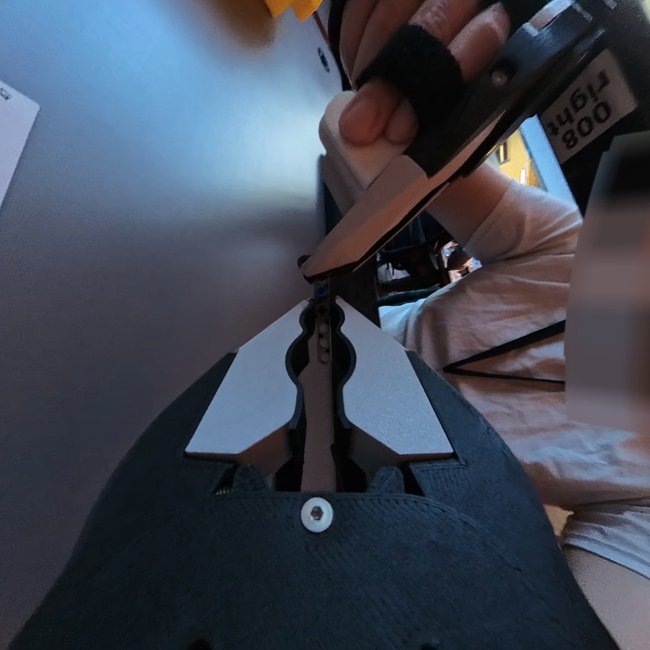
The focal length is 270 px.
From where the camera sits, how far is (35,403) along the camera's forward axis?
0.302 ft

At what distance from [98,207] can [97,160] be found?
0.95 inches

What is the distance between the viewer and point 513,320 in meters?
0.35

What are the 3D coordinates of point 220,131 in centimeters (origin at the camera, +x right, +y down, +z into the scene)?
(-7.8, -14.4, 20.3)

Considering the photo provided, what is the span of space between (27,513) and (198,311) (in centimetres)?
9.7

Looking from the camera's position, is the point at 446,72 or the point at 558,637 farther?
the point at 446,72

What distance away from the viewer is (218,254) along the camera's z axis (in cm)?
17.5

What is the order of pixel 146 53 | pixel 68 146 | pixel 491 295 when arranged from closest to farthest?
1. pixel 68 146
2. pixel 146 53
3. pixel 491 295

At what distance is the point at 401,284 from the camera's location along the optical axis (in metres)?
2.20

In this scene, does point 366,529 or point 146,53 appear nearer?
point 366,529

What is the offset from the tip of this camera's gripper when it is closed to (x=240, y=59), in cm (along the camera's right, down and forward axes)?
(-7.6, -22.4, 9.2)

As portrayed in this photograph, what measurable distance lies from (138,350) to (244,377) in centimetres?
6.9

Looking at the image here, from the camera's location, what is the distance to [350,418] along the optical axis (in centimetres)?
7.2

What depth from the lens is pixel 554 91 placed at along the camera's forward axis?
0.14 meters

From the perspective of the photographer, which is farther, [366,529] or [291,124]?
[291,124]

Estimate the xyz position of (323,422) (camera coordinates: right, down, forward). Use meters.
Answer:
(-0.001, 0.082, 0.230)

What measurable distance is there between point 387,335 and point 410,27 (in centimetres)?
10.9

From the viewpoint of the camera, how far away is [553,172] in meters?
4.35

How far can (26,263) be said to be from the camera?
9.8 cm

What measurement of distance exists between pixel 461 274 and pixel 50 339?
7.571ft

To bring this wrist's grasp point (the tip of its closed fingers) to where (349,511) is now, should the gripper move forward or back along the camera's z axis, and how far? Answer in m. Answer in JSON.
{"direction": "back", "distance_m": 0.102}

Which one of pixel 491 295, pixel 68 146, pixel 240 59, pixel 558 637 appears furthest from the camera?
pixel 491 295

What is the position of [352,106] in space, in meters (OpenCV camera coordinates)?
(0.011, -0.088, 0.110)

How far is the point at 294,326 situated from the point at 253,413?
0.04m

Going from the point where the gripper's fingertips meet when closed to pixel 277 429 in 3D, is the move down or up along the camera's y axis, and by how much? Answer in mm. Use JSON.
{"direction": "down", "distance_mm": 41}

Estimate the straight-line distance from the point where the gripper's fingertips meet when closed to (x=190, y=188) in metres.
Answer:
0.11

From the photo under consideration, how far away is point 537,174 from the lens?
445.2 cm
